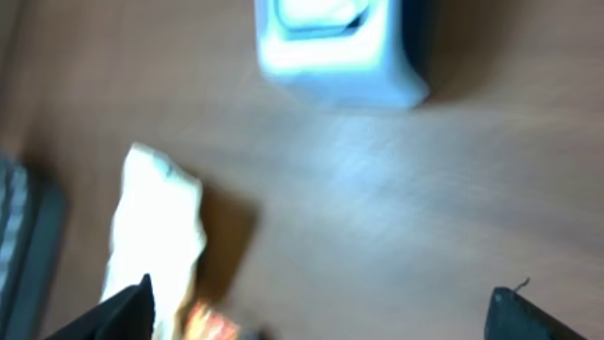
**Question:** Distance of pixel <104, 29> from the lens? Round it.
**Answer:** Around 56 cm.

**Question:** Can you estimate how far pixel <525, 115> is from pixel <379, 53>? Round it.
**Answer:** Around 8 cm.

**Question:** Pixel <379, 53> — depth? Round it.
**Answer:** Around 22 cm.

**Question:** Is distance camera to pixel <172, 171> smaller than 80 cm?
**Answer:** Yes.

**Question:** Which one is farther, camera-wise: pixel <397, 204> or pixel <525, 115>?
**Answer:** Pixel <397, 204>.

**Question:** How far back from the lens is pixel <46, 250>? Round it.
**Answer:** Around 55 cm.

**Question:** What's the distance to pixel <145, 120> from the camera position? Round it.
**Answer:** Around 47 cm.

